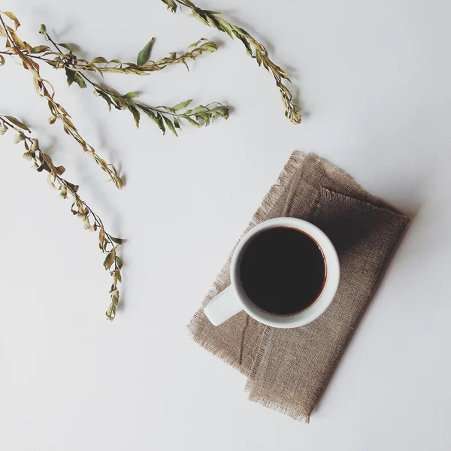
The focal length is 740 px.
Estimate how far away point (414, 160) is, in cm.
60.9
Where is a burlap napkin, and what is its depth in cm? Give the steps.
Position in the image: (328, 337)
Endpoints: (260, 402), (352, 181)
Size in pixels = sqrt((352 - 260)^2 + (402 - 181)^2) = 239 px
Physical size: about 19.9 cm
Depth = focal length * physical size / size in pixels = 740 * 19.9 / 239 = 61.6 cm
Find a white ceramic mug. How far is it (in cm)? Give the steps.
Position in the image: (241, 299)
Endpoints: (208, 317), (336, 251)
Size in pixels = sqrt((336 - 208)^2 + (317 - 251)^2) = 144 px
Physical size: about 11.0 cm
Depth = focal length * physical size / size in pixels = 740 * 11.0 / 144 = 56.5 cm
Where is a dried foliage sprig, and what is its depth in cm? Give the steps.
Position in the image: (128, 101)
Endpoints: (40, 31), (226, 118)
Size in pixels = sqrt((226 - 40)^2 + (118 - 31)^2) = 205 px
Physical size: about 16.8 cm
Depth = focal length * physical size / size in pixels = 740 * 16.8 / 205 = 60.6 cm
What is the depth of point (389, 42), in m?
0.604
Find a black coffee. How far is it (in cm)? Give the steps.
Position in the image: (282, 270)
Endpoints: (270, 228), (295, 313)
Size in pixels = sqrt((295 - 270)^2 + (313 - 228)^2) = 89 px
Physical size: about 7.0 cm
Depth = focal length * physical size / size in pixels = 740 * 7.0 / 89 = 58.2 cm
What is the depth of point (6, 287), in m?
0.642
